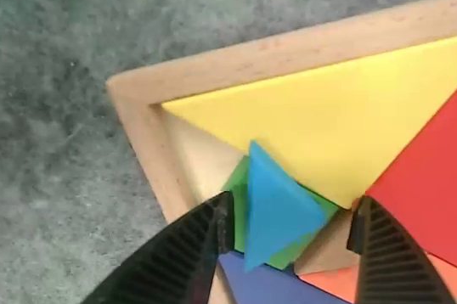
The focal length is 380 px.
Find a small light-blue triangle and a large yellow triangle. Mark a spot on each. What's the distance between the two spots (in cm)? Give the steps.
Small light-blue triangle: at (272, 207), depth ~ 11.7 cm
Large yellow triangle: at (341, 121), depth ~ 11.4 cm
Offset in the image plane ~ 3.3 cm
Depth offset = 11.7 - 11.4 = 0.3 cm
Straight-line distance = sqrt(offset in the image plane**2 + depth offset**2) = sqrt(3.3**2 + 0.3**2) = 3.3 cm
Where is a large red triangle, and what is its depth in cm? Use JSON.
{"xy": [447, 160], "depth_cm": 11.9}
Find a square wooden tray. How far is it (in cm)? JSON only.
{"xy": [240, 66], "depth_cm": 10.8}
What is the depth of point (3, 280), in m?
0.160
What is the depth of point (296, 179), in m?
0.122
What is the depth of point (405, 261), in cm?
9.3
